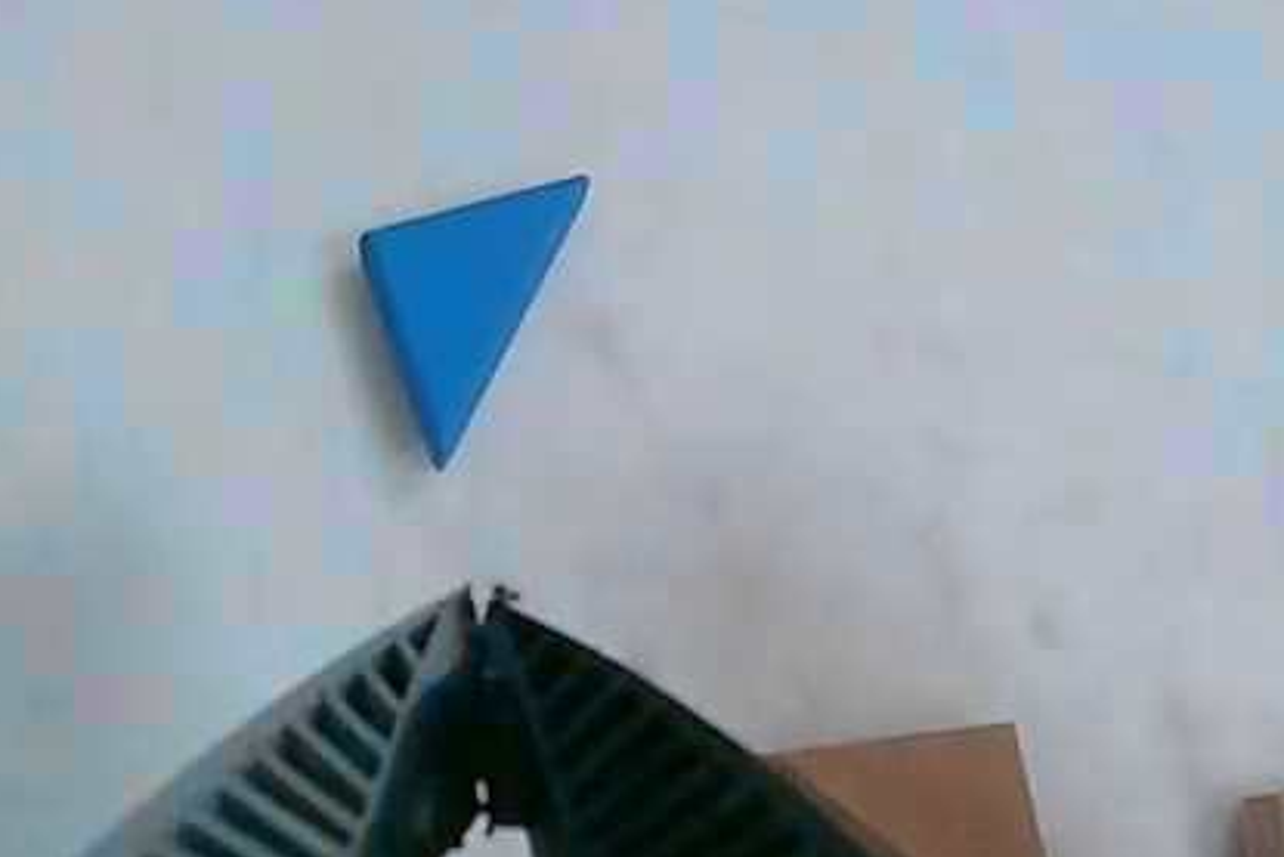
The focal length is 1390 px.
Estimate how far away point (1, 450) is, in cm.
17.5
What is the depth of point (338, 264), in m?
0.190
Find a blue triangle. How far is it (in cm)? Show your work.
Pixel: (462, 301)
Endpoints: (362, 245), (516, 324)
Apparent span = √((516 - 362)² + (324 - 245)²) = 173 px
True span ≈ 2.3 cm
Depth = focal length · true span / apparent span = 1390 · 2.3 / 173 = 18.5 cm
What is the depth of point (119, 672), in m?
0.168
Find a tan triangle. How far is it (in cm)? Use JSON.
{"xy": [926, 846], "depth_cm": 17.0}
